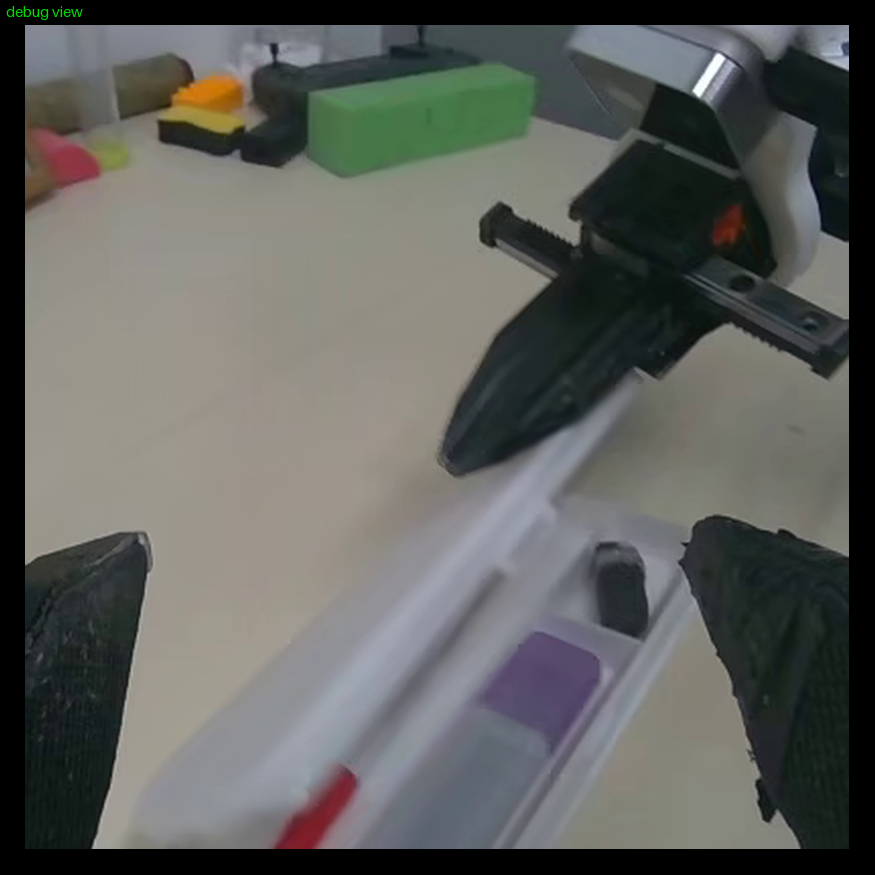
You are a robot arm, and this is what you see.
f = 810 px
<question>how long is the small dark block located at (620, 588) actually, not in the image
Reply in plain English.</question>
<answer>Somewhere around 31 mm.</answer>
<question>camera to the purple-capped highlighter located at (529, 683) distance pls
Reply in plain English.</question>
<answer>I'd say 259 mm.</answer>
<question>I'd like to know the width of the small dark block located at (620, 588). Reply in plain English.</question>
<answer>Best guess: 17 mm.</answer>
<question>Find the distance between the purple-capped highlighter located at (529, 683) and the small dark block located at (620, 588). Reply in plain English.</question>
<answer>My estimate is 47 mm.</answer>
